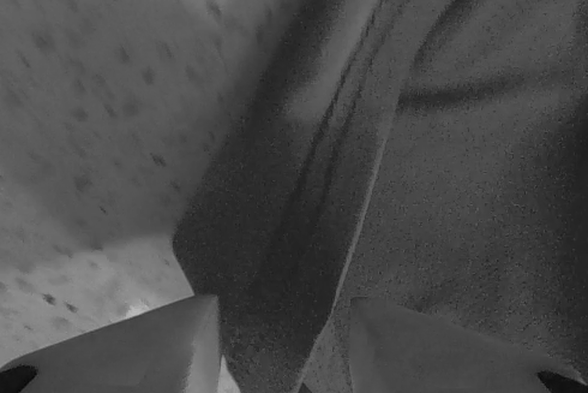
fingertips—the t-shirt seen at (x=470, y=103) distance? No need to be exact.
3 inches

